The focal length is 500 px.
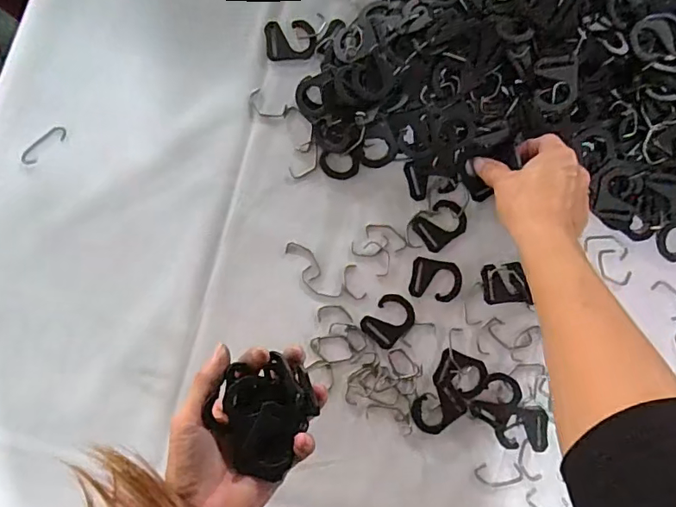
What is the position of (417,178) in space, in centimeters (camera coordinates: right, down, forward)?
(6.9, -6.5, 43.8)

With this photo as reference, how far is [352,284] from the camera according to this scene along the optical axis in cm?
43.4

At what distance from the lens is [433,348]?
17.08 inches

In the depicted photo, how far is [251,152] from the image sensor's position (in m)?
0.44

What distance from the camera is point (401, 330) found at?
434mm

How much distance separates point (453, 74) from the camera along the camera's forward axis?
42.2 cm

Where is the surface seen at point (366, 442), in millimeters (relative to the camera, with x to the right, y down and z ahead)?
(25, 161, 428)

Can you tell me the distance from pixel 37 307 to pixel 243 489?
236 millimetres

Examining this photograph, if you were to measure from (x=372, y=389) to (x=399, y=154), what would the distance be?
0.20 meters

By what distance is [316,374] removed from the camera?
42.7 centimetres

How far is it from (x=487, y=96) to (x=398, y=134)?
82 millimetres

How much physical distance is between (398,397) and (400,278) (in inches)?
3.96

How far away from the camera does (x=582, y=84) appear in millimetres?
424

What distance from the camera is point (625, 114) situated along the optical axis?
429 millimetres

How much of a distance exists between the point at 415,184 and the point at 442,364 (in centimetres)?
15.7

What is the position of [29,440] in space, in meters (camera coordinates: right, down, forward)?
(-0.253, 0.153, 0.414)

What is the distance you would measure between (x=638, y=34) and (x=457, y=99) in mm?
158

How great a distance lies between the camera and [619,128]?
1.416 feet
